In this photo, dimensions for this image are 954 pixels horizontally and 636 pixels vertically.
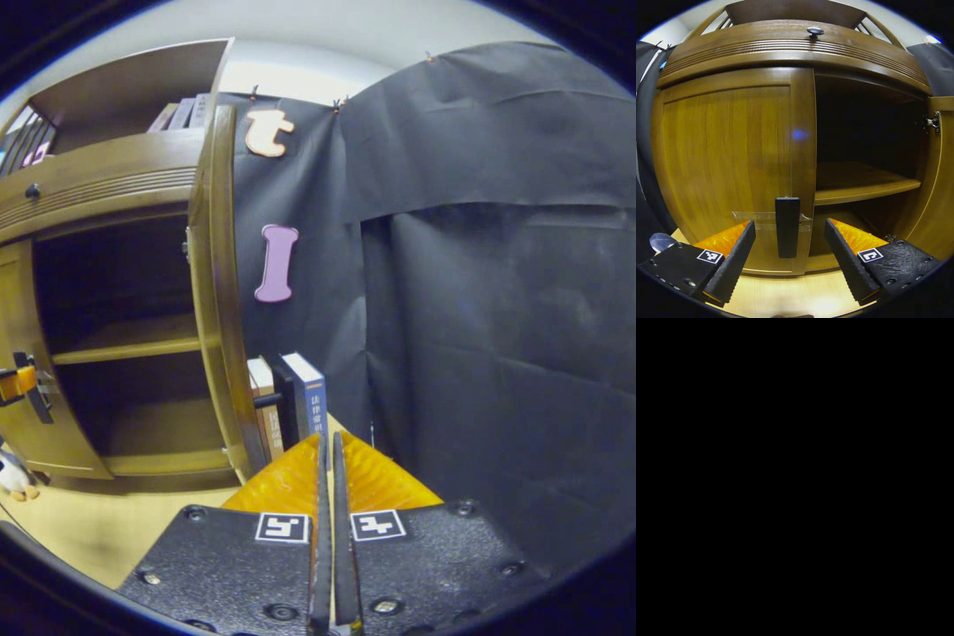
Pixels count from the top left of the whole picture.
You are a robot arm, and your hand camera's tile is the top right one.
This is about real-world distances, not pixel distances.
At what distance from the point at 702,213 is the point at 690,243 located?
152 mm

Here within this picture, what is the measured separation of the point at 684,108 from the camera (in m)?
0.143

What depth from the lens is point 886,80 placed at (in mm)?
170

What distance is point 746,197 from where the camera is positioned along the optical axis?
0.195 m

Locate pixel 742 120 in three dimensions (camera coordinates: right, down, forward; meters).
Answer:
(-0.068, -0.056, 0.166)

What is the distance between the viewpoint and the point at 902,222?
0.266 m

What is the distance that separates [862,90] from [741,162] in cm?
26.9

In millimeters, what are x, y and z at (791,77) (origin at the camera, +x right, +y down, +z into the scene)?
(-4, -122, 159)

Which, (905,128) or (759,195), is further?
(905,128)

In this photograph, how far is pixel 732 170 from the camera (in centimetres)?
18.2

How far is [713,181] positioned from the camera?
18.1 centimetres

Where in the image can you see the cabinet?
[794, 48]

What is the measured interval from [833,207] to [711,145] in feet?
2.012

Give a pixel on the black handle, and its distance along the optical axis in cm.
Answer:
(787, 227), 17.2 cm

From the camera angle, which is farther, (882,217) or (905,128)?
(882,217)

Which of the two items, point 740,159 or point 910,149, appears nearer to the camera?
point 740,159

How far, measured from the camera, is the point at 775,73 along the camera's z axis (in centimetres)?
15.4

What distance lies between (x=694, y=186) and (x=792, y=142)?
0.171 m

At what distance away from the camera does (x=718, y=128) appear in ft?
0.534
